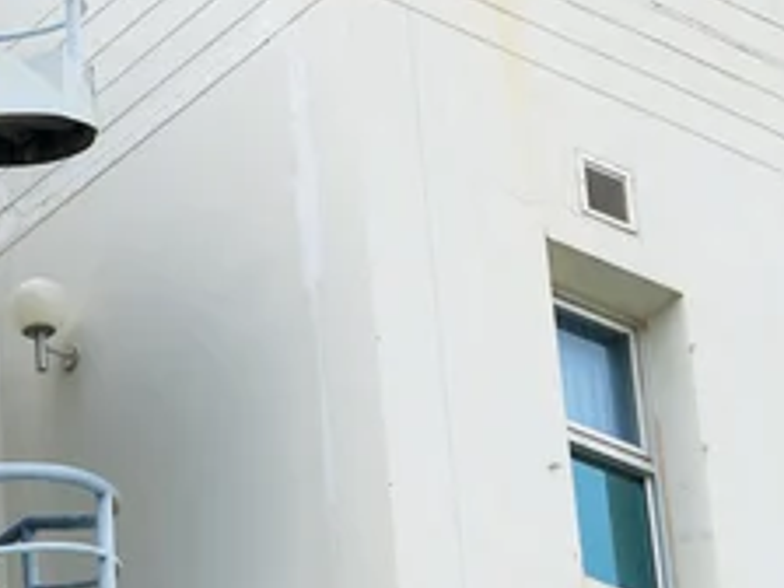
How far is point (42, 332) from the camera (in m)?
17.219
